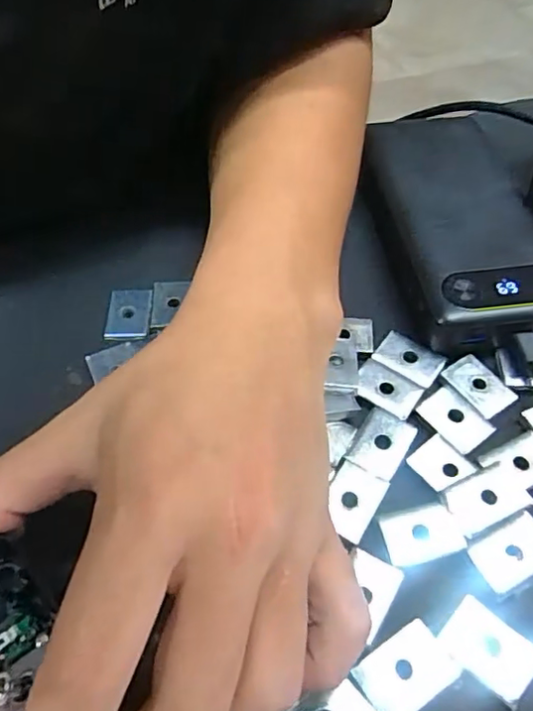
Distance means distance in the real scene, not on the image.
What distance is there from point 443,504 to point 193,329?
0.365ft

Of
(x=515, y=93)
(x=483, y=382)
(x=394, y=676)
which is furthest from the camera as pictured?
(x=515, y=93)

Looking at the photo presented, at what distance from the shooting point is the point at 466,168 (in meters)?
0.311

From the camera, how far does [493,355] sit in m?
0.262

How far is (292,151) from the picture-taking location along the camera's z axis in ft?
0.823

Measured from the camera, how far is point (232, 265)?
0.686 feet

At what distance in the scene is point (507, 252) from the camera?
269mm

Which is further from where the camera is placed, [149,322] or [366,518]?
[149,322]

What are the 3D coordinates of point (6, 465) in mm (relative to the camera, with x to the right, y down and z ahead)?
(-80, 34, 184)

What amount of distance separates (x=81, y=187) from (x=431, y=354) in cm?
19.5

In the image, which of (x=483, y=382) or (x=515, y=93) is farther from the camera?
(x=515, y=93)

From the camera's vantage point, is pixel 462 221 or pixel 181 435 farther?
pixel 462 221

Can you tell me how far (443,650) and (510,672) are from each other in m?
0.020

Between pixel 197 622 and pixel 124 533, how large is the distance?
0.030 metres

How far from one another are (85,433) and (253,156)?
0.133m

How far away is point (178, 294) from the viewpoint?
28.1 centimetres

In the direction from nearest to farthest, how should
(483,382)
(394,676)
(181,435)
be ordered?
1. (181,435)
2. (394,676)
3. (483,382)

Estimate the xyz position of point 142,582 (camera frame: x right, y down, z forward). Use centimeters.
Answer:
(-2.9, 5.4, 14.1)

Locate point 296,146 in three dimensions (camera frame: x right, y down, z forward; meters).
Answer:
(0.013, -0.091, 0.254)

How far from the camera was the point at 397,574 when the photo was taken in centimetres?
20.2

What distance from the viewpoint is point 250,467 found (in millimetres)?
163

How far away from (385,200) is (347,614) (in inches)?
8.15

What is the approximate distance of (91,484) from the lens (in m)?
0.183
